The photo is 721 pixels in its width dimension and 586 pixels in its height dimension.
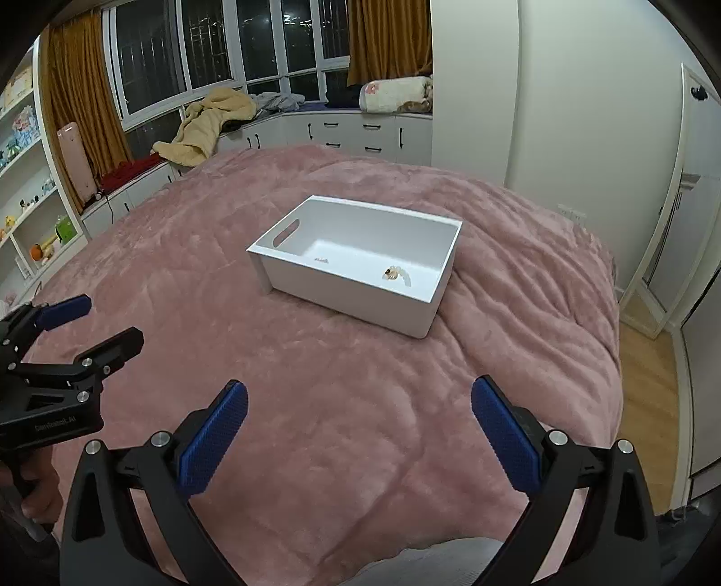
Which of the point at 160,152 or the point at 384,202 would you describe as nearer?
the point at 384,202

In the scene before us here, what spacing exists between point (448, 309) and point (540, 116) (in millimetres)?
1104

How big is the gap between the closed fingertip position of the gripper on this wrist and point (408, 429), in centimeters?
20.1

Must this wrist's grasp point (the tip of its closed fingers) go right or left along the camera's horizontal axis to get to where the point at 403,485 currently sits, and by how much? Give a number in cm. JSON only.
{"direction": "right", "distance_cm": 4.3}

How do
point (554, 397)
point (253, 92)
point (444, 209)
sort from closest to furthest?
point (554, 397) → point (444, 209) → point (253, 92)

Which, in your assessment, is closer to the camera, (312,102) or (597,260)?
(597,260)

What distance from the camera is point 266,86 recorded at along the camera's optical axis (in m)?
2.140

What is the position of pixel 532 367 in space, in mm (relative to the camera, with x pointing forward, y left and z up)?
(302, -223, -88)

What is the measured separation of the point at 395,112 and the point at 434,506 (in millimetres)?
1838

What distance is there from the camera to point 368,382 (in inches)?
13.15

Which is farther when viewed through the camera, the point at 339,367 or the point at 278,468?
the point at 339,367

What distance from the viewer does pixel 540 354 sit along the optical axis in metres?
0.313

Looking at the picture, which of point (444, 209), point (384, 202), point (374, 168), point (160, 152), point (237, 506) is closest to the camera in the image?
point (237, 506)

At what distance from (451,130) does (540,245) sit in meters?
0.900

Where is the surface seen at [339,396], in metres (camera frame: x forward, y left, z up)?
(0.326, 0.027, -0.119)

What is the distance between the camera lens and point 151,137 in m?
1.483

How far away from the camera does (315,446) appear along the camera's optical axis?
283 mm

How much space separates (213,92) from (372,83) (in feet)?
4.416

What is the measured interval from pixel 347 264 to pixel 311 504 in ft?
1.296

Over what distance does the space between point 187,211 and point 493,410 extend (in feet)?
2.719

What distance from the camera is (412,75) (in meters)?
1.459

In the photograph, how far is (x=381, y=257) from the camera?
1.678 ft

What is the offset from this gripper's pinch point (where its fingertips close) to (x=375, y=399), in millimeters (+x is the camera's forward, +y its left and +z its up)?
(189, -16, -84)

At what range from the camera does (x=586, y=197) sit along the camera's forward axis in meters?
0.920

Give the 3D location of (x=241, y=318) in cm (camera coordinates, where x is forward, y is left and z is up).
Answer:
(43.2, 20.0, -3.1)

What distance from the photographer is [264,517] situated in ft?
0.726

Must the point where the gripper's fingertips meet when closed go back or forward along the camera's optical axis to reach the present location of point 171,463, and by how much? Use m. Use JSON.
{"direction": "back", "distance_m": 0.071}
